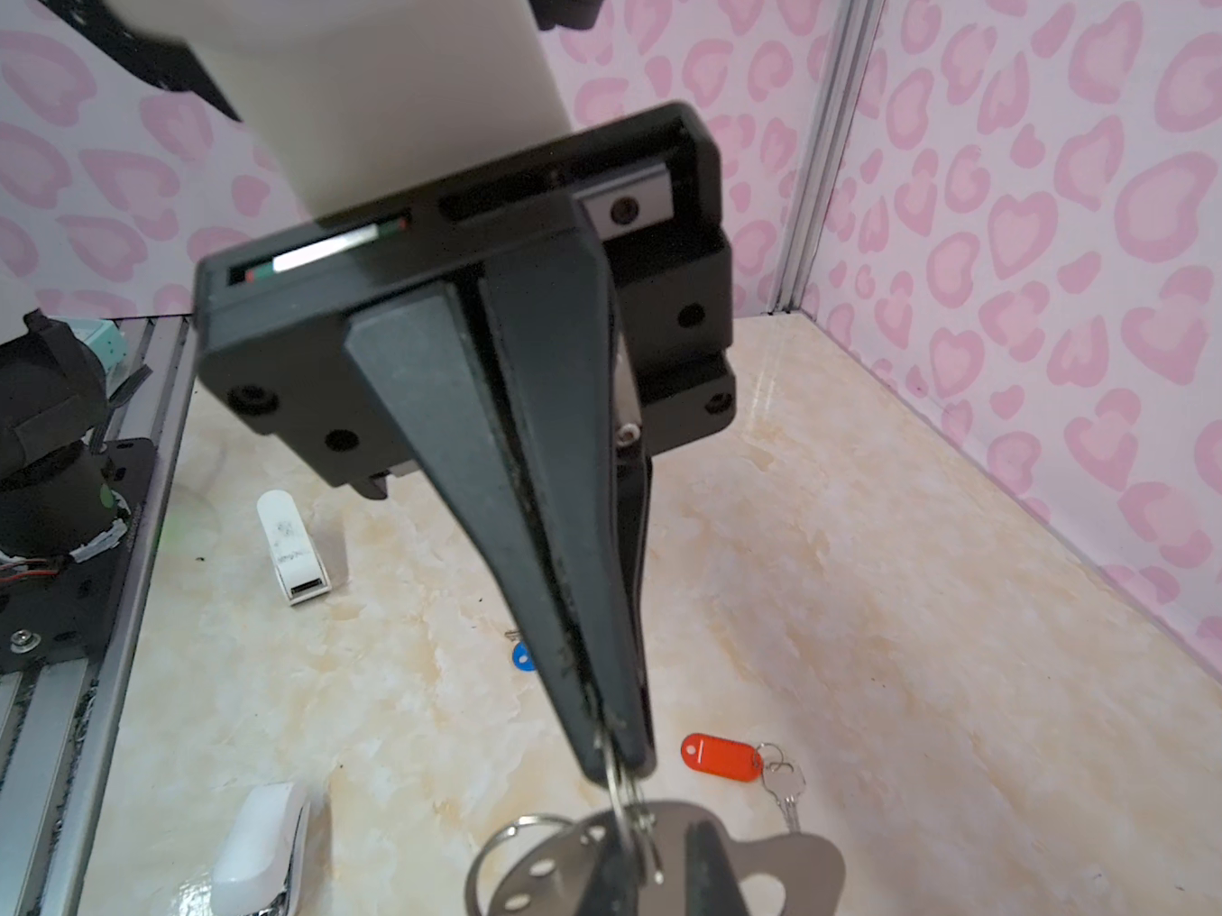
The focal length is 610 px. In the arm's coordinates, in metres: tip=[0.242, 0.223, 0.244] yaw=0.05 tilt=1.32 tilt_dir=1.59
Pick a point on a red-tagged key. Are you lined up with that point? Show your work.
Red-tagged key: at (724, 754)
Going straight down, the gripper lands: below the image
Offset right in the image ≈ 0.069 m
Offset up in the image ≈ 0.146 m
Image right, in the arm's axes = (cos(yaw), sin(yaw)) = (cos(0.05), sin(0.05)) = (0.999, 0.050)
Image up, in the arm's axes = (-sin(yaw), cos(yaw)) = (-0.050, 0.999)
Move = offset right × image right + offset up × image up = 0.069 × (0.999, 0.050) + 0.146 × (-0.050, 0.999) = (0.062, 0.149) m
Target = tip + move = (0.242, 0.223) + (0.062, 0.149) = (0.304, 0.372) m
Distance to move = √(0.062² + 0.149²) = 0.161 m
Lined up (within 0.02 m)? 0.161 ≥ 0.02, so no
